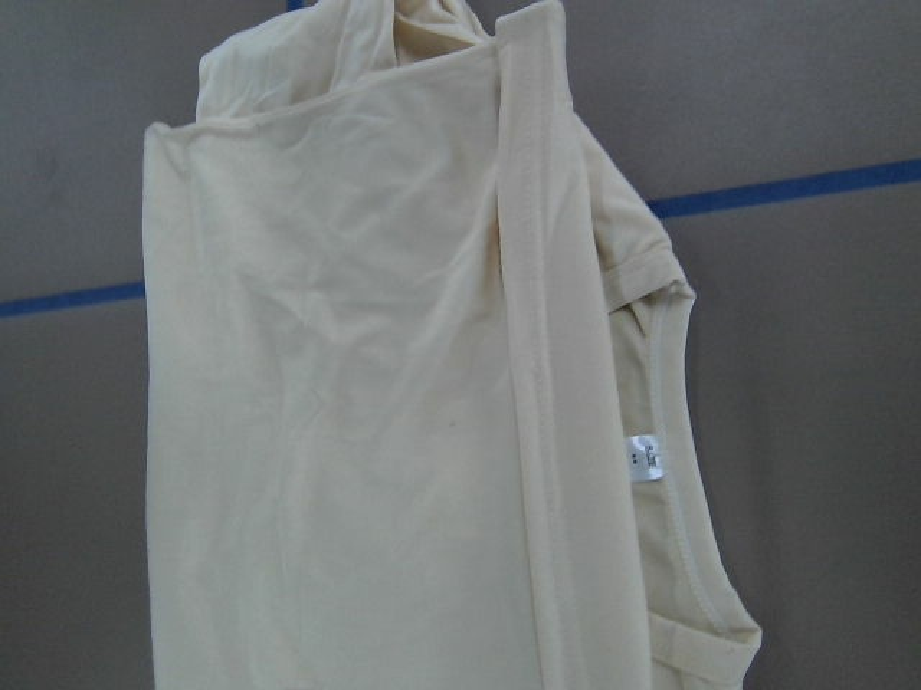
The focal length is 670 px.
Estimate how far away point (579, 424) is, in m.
0.295
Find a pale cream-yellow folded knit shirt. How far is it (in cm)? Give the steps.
Location: (359, 433)
Opposite edges: (150, 350), (685, 342)
Size in the image = √((685 - 150)² + (350 - 342)²) = 535 px
Real size ≈ 27.8 cm
Distance = focal length · real size / size in the image = 670 · 27.8 / 535 = 34.8 cm
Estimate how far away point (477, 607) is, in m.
0.307
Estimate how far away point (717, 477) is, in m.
0.297
